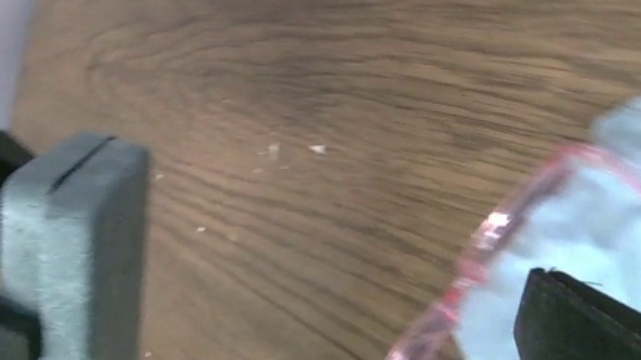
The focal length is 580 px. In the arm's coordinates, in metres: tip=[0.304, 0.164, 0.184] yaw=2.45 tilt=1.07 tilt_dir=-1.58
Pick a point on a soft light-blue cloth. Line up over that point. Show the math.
Soft light-blue cloth: at (592, 230)
Where the gripper would land: (618, 293)
Offset right in the picture ≈ -0.005 m
Offset up in the picture ≈ 0.022 m
Picture right, in the arm's axes = (cos(yaw), sin(yaw)) = (cos(2.45), sin(2.45)) = (-0.770, 0.638)
Picture up, in the arm's axes = (-sin(yaw), cos(yaw)) = (-0.638, -0.770)
Move = offset right * picture right + offset up * picture up = -0.005 * (-0.770, 0.638) + 0.022 * (-0.638, -0.770) = (-0.010, -0.020) m
Goal = tip + move = (0.304, 0.164) + (-0.010, -0.020) = (0.294, 0.144) m
Length of the move = sqrt((-0.010)^2 + (-0.020)^2) = 0.022 m
Lined up before moving (within 0.02 m)? 0.022 >= 0.02, so no
